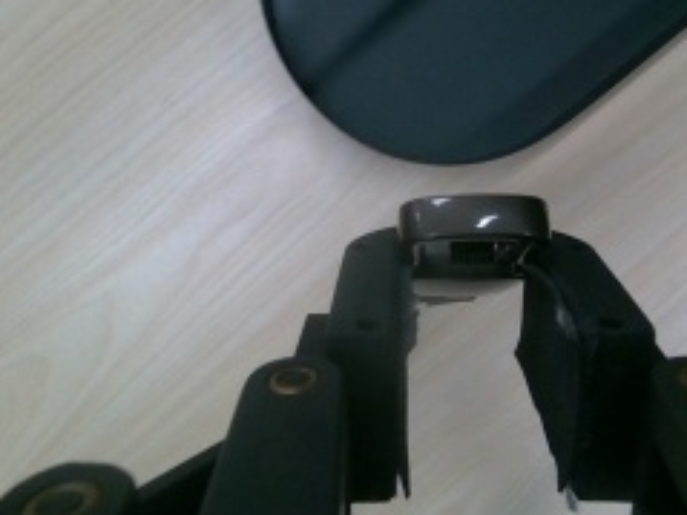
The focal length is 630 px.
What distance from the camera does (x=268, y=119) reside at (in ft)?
0.912

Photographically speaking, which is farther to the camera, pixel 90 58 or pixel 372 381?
pixel 90 58

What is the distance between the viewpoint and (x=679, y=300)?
278 millimetres

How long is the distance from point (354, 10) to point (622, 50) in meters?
0.120

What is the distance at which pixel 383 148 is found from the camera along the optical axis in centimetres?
26.9

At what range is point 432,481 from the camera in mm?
296

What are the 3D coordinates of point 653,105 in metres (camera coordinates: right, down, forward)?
(0.141, -0.069, 0.268)

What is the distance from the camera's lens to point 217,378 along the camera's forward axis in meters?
0.294

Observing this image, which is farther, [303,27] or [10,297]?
[10,297]

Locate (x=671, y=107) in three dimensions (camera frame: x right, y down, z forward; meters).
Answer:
(0.149, -0.068, 0.268)

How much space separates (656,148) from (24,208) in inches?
11.21

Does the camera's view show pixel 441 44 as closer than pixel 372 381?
No

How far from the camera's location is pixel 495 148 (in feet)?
0.888

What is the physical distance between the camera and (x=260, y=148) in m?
0.280

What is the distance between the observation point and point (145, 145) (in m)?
0.283

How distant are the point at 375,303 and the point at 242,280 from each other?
207 millimetres

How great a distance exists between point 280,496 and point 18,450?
29.3cm
